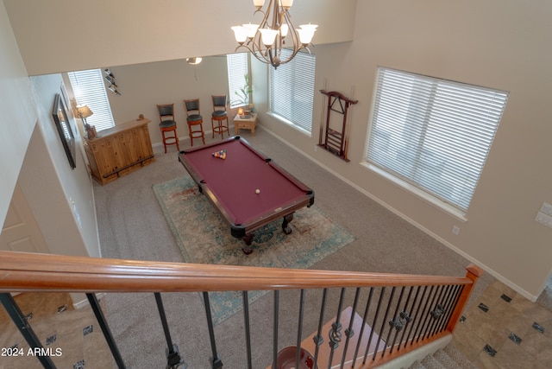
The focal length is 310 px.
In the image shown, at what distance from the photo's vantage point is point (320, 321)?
1283 millimetres

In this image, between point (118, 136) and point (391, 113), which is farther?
point (118, 136)

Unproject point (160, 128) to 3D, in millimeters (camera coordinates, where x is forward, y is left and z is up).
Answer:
(7309, 2725, 1327)

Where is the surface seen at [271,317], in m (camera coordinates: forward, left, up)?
(3.72, 0.06, -1.60)

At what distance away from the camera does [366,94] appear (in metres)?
5.34

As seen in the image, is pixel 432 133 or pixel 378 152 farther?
pixel 378 152

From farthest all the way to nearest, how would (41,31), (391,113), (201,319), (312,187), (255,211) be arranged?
(312,187), (391,113), (255,211), (201,319), (41,31)

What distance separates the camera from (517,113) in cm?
359

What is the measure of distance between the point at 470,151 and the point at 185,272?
4.56m

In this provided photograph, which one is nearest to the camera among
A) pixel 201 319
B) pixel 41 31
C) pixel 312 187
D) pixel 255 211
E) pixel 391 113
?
pixel 41 31

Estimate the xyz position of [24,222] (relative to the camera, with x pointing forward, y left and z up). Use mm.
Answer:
(3543, 2884, -435)

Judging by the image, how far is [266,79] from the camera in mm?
8133

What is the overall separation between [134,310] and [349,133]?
4.57 m

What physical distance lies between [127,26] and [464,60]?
4.05 metres

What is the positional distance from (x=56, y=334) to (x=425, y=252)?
4.92 metres

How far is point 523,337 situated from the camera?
355 centimetres

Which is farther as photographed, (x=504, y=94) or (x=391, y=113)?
(x=391, y=113)

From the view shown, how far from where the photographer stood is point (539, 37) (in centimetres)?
326

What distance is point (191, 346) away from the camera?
11.1 feet

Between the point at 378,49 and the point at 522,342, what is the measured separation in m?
4.33

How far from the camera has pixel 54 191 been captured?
3217mm

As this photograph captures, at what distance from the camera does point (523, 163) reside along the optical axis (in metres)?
3.68

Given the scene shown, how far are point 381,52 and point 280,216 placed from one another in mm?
3029
